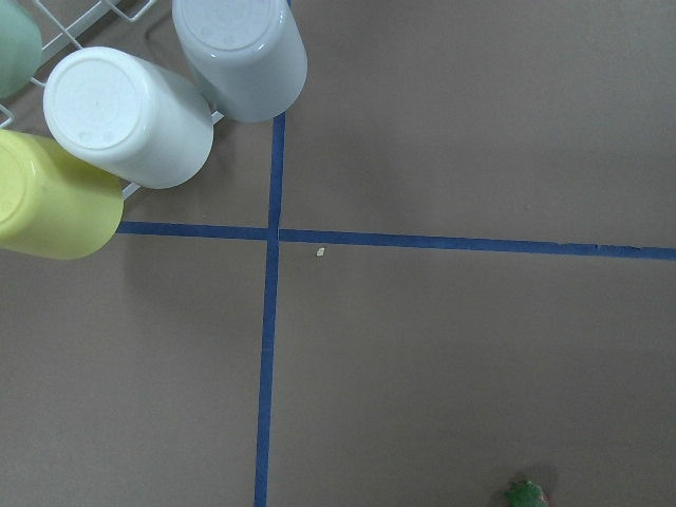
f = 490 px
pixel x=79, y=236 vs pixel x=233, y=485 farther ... pixel x=233, y=485
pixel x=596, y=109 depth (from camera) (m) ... 0.403
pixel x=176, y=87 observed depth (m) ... 0.276
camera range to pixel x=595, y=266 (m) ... 0.401
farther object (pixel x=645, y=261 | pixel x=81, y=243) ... pixel x=645, y=261
